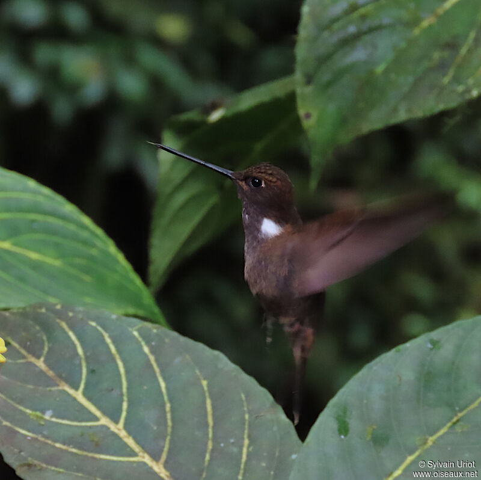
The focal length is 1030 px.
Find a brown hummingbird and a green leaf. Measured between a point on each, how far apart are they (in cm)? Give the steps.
Brown hummingbird: pixel (309, 249), depth ≈ 32.9 cm
Green leaf: pixel (205, 189), depth ≈ 41.3 cm
Gap in the image plane ≈ 4.3 cm
Depth gap = 41.3 - 32.9 = 8.4 cm
Straight-line distance = sqrt(gap in the image plane^2 + depth gap^2) = sqrt(4.3^2 + 8.4^2) = 9.4 cm
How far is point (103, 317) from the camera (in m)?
0.363
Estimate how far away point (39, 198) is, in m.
0.423
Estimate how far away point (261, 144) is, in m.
0.423
